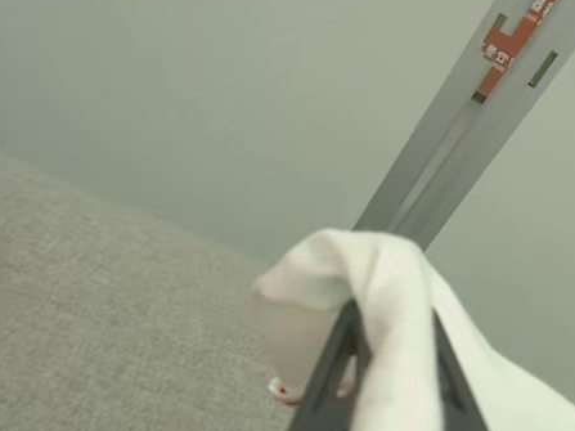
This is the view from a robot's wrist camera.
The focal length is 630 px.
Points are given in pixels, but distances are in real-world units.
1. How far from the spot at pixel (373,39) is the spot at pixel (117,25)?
21.8 cm
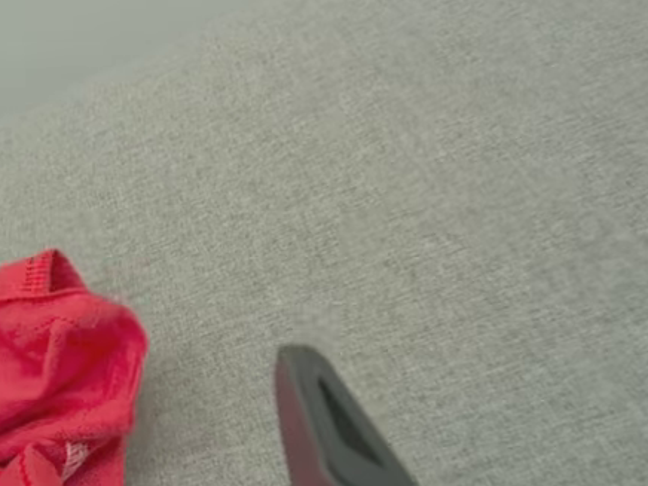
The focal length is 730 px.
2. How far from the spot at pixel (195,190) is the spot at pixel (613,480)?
16.3 cm
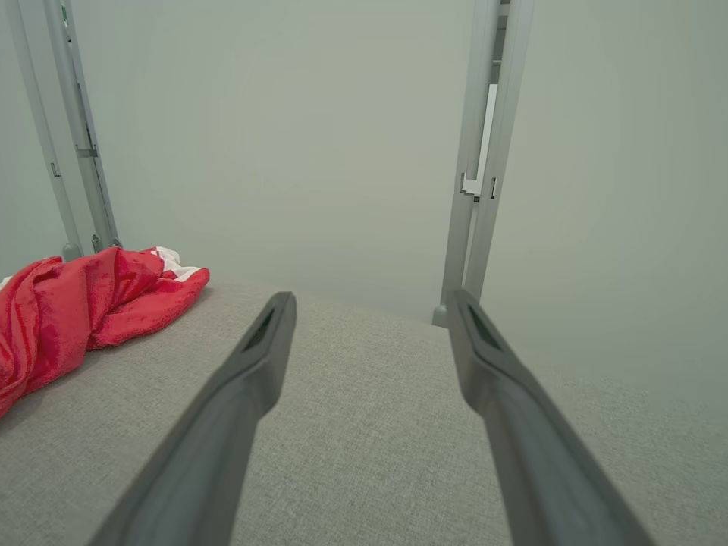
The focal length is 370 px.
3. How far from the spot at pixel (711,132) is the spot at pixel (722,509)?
50.2 cm
